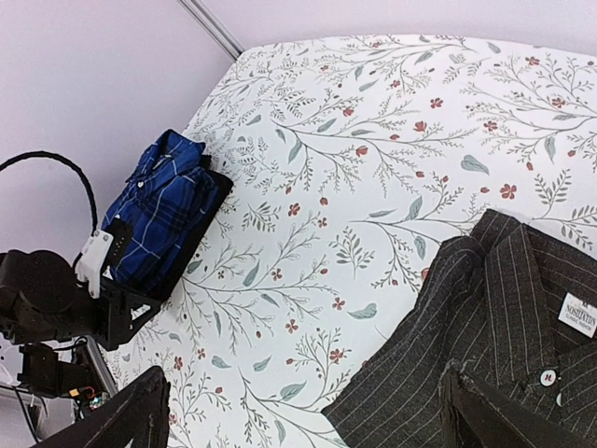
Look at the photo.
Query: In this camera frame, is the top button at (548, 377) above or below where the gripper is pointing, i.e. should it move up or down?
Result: Down
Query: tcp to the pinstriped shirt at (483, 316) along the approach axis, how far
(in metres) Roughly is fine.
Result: 0.09 metres
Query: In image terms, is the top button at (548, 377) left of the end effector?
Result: No
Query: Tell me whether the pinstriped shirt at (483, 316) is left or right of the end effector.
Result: Right
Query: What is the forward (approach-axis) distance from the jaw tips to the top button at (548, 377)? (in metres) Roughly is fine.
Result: 0.03 metres
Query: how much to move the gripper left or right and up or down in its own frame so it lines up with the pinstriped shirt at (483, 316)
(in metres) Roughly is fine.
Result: 0.13 metres to the right; 0.06 metres down
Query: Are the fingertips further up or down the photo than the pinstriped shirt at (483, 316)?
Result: Down
